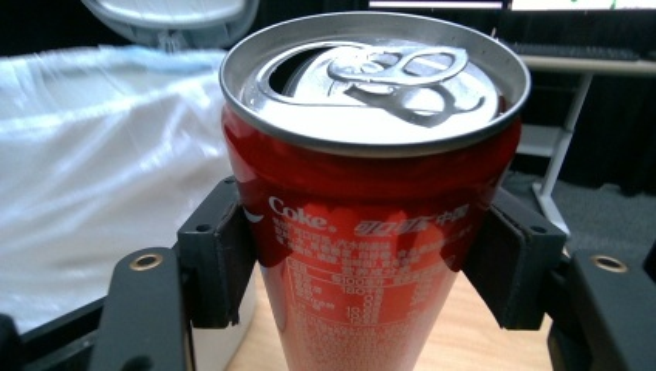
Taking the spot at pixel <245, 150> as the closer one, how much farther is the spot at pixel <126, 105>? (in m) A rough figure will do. 0.09
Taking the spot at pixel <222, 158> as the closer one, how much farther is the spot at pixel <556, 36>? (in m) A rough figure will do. 1.27
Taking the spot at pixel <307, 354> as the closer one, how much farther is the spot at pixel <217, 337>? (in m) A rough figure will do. 0.18
